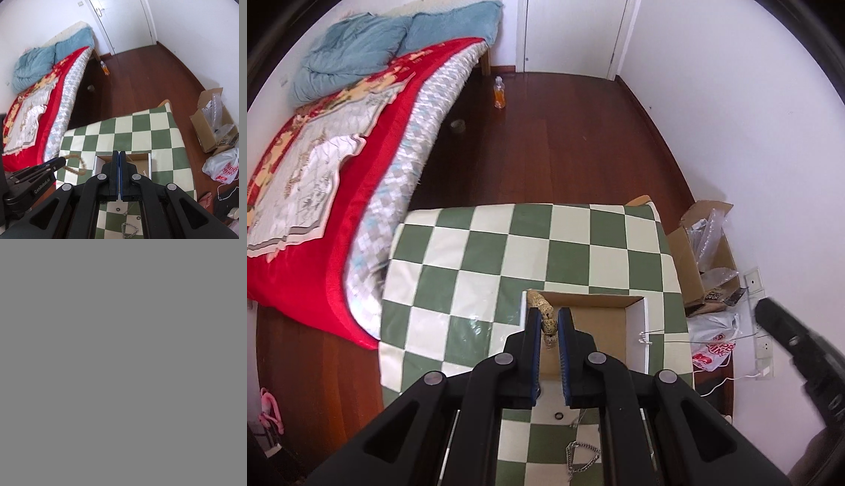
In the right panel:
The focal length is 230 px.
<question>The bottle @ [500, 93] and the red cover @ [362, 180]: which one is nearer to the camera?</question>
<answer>red cover</answer>
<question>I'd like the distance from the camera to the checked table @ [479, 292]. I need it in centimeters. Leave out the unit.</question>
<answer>37.3</answer>
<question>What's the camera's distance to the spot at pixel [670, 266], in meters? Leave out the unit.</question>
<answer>0.425</answer>
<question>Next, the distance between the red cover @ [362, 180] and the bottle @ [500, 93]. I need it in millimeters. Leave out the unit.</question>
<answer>1205</answer>
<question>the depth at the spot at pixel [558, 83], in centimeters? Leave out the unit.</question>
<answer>155.5</answer>
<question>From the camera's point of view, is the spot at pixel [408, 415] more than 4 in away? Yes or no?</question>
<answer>No.</answer>
